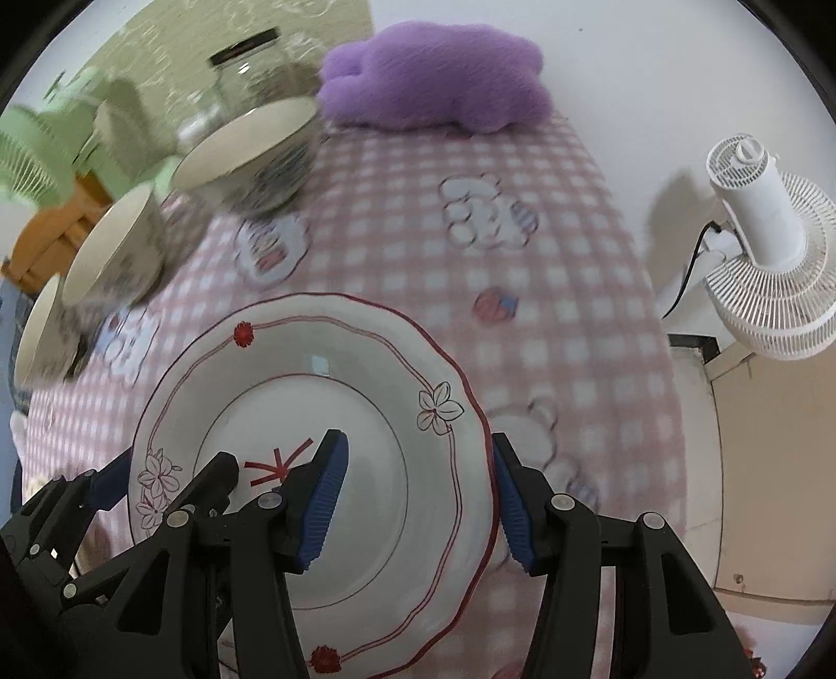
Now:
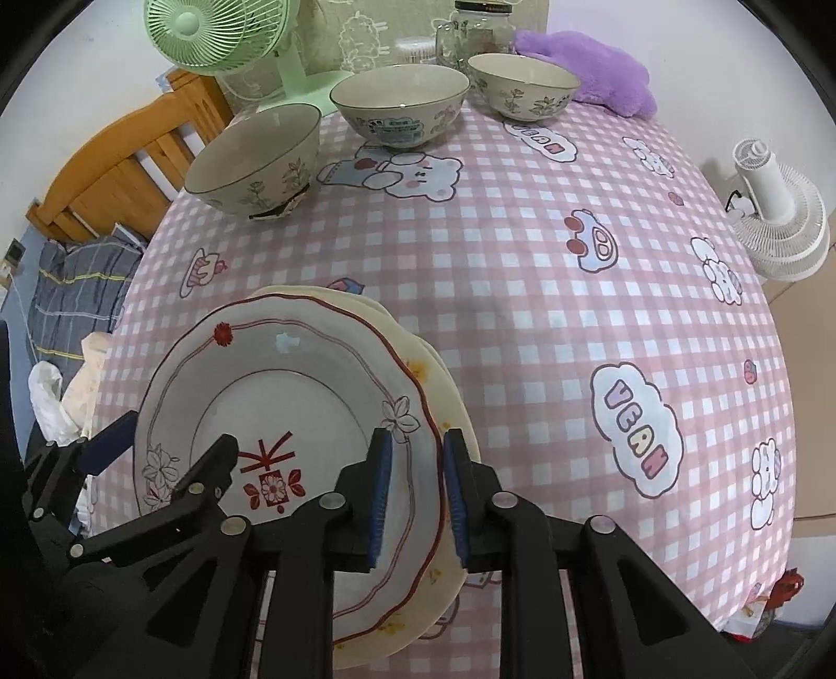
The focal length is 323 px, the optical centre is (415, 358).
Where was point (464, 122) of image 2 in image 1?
[203, 236]
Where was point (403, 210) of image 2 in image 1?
[110, 396]
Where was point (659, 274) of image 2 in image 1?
hidden
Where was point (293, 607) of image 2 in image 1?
on the gripper
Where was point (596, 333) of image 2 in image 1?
hidden
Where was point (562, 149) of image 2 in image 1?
[282, 257]
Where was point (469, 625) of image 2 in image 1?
out of view
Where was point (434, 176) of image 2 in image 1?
[137, 347]
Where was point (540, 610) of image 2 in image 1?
on the gripper
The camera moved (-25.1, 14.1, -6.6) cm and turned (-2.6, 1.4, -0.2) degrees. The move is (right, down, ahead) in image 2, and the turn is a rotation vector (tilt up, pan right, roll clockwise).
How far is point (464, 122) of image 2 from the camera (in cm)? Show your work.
In image 1: (203, 236)
Lens distortion: too large to triangulate
Estimated depth ≈ 28.5 cm
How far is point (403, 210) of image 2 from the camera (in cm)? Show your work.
In image 1: (110, 396)
Lens distortion: too large to triangulate
Estimated depth ≈ 23.7 cm
